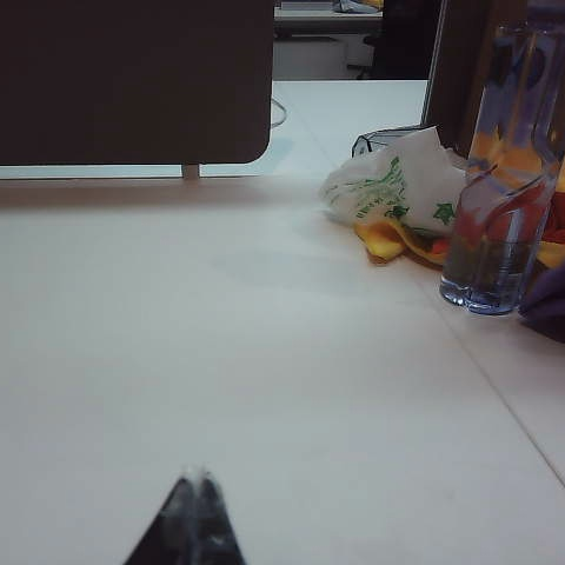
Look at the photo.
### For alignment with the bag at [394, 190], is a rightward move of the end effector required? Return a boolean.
true

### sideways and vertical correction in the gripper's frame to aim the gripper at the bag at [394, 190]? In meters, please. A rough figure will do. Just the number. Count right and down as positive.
+0.15, +0.04

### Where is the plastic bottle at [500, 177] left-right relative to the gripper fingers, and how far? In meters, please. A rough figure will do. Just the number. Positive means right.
+0.19

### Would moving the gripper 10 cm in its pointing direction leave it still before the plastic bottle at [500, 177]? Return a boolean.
true

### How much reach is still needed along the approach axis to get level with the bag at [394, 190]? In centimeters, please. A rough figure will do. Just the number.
39

